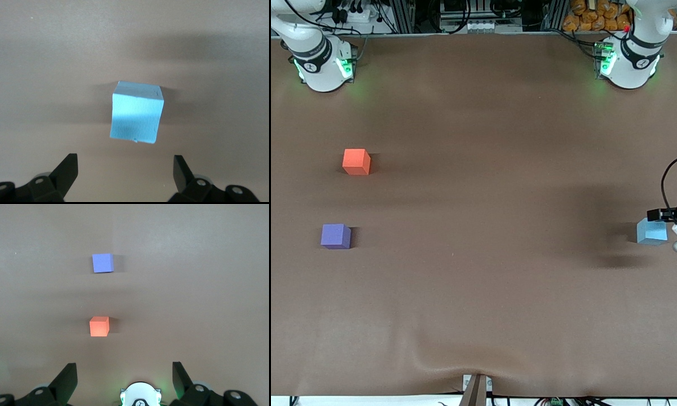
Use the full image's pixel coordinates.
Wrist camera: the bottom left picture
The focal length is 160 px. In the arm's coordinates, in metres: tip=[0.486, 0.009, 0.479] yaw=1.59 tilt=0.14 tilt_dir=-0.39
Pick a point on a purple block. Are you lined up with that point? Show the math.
Purple block: pixel (103, 263)
Where the gripper would land: (138, 290)
Offset right in the image ≈ -0.116 m
Offset up in the image ≈ 0.104 m
Image right, in the arm's axes = (cos(yaw), sin(yaw)) = (cos(1.59), sin(1.59)) = (-0.019, 1.000)
Image up, in the arm's axes = (-sin(yaw), cos(yaw)) = (-1.000, -0.019)
Move = offset right * image right + offset up * image up = -0.116 * (-0.019, 1.000) + 0.104 * (-1.000, -0.019) = (-0.102, -0.118) m
Target = tip + move = (0.486, 0.009) + (-0.102, -0.118) = (0.384, -0.109) m
Distance to move = sqrt((-0.102)^2 + (-0.118)^2) = 0.156 m
Lined up (within 0.02 m)? 0.156 >= 0.02, so no
